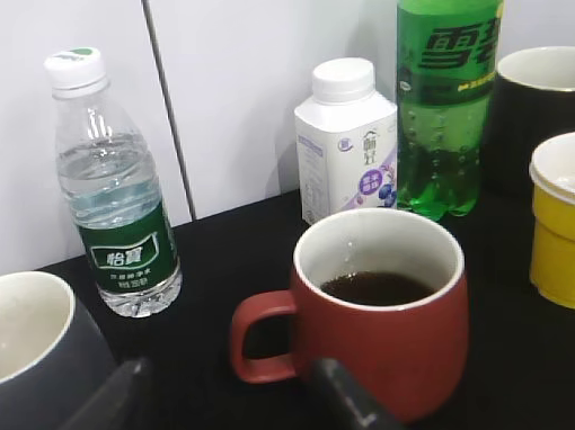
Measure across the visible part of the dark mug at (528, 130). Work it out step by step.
Real span ≈ 11.5 cm
Endpoints: (515, 197), (546, 47)
Span in pixels = sqrt((546 - 515)^2 + (197 - 47)^2) = 153 px
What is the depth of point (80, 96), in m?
0.30
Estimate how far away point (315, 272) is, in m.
0.29
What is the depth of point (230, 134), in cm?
42.6
